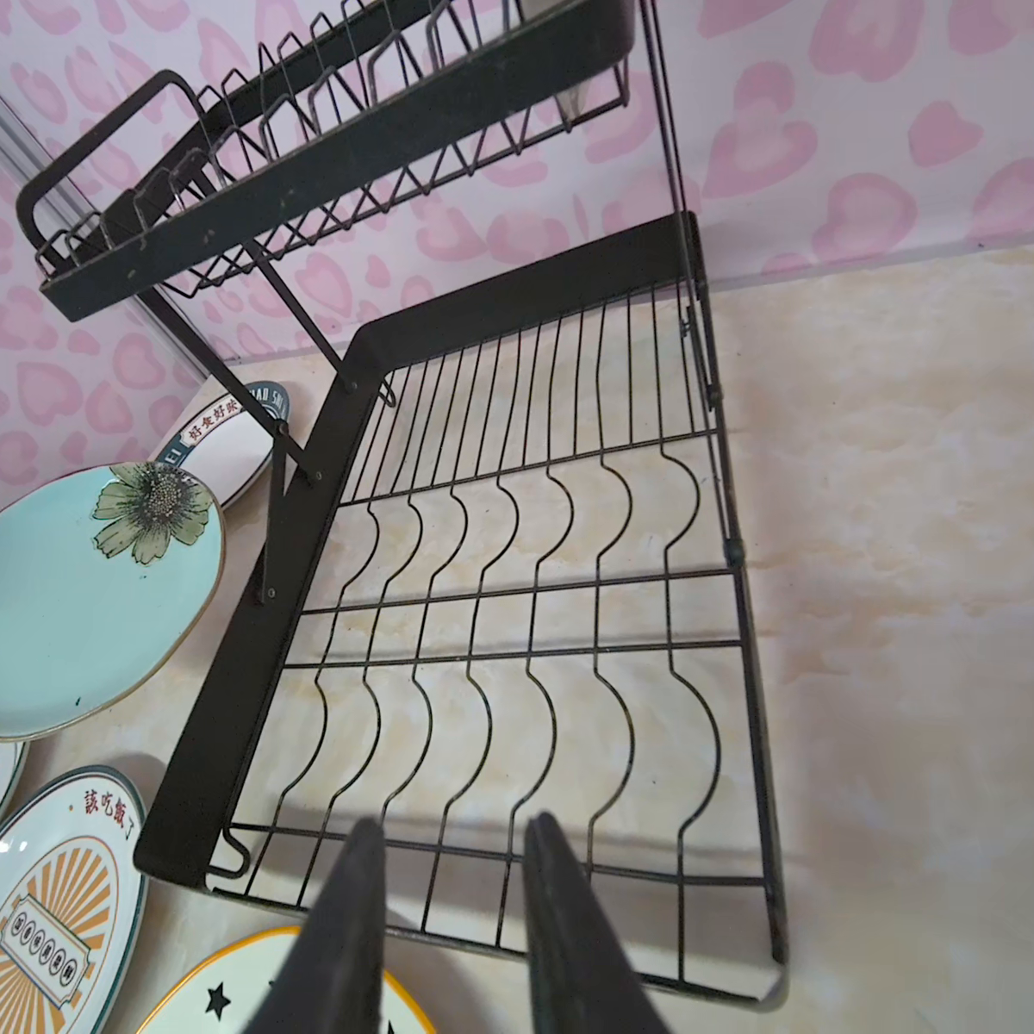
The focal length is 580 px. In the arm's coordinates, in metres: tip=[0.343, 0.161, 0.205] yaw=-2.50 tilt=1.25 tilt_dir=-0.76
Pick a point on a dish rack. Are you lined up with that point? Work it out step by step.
Dish rack: at (243, 662)
Going straight down, the gripper lands at: (669, 983)
Offset right in the picture ≈ -0.206 m
Offset up in the picture ≈ 0.152 m
Picture right, in the arm's axes = (cos(yaw), sin(yaw)) = (cos(-2.50), sin(-2.50)) = (-0.801, -0.598)
Picture up, in the arm's axes = (-sin(yaw), cos(yaw)) = (0.598, -0.801)
Move = offset right × picture right + offset up × picture up = -0.206 × (-0.801, -0.598) + 0.152 × (0.598, -0.801) = (0.256, 0.001) m
New position = tip + move = (0.343, 0.161) + (0.256, 0.001) = (0.599, 0.162) m
Distance to move = √(0.256² + 0.001²) = 0.256 m
Lined up (within 0.02 m)? 0.256 ≥ 0.02, so no
